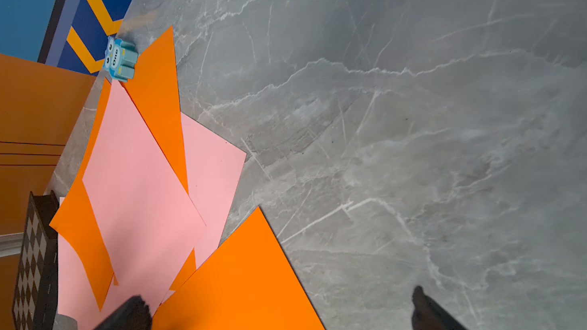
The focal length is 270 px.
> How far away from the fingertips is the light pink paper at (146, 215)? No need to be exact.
32 cm
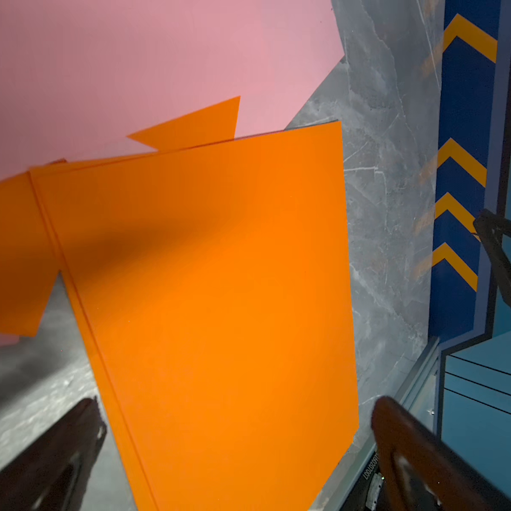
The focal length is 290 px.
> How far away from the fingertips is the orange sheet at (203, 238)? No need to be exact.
8 cm
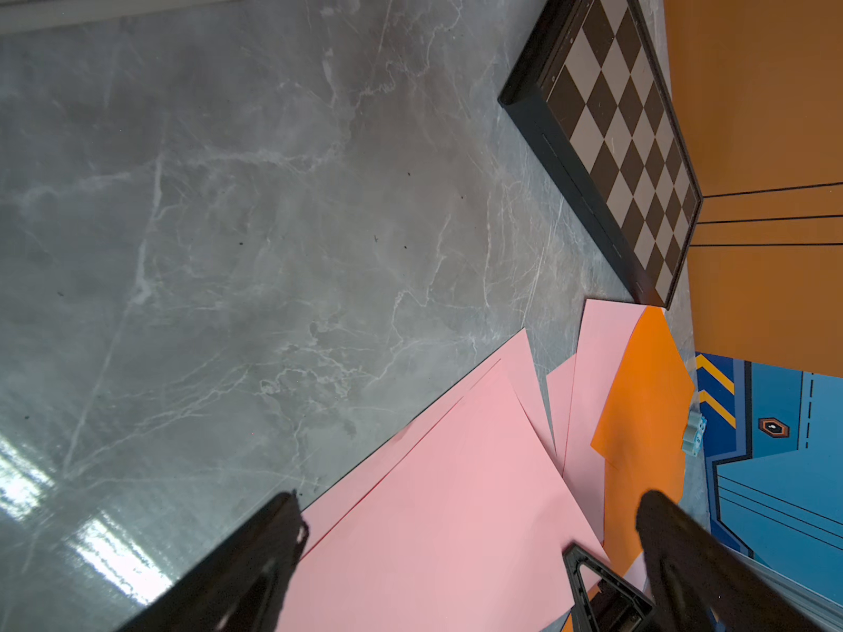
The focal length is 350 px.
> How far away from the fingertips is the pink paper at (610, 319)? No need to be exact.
36 cm
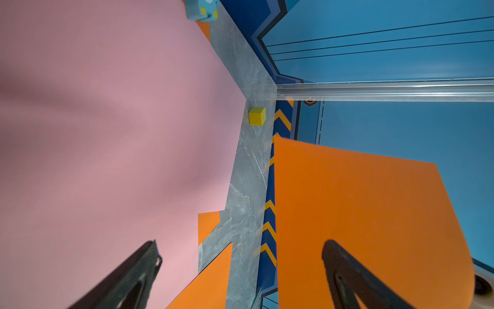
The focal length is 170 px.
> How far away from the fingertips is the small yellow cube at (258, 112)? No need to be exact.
31 cm
